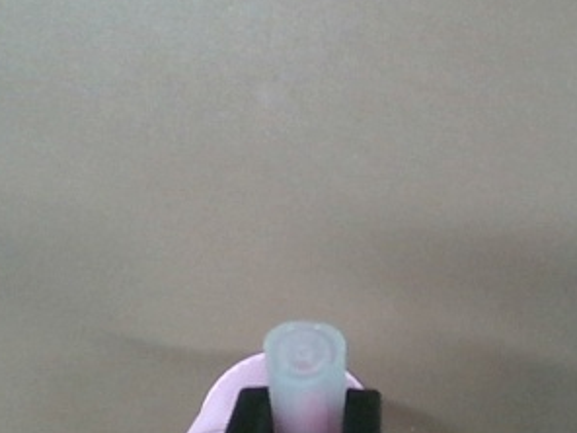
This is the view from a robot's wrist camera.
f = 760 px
The surface at [515, 389] has a depth from the camera of 32.4 cm.
From the lens, the surface at [129, 139] is about 33.5 cm away.
Weighing the surface at [517, 121] against the surface at [316, 404] for camera distance, the nearer is the surface at [316, 404].
The camera sees the surface at [20, 352] at a depth of 35.3 cm.
The distance from the camera to the surface at [186, 86] is 32.8 cm.
As far as I can tell, the surface at [408, 320] is 32.7 cm from the camera.
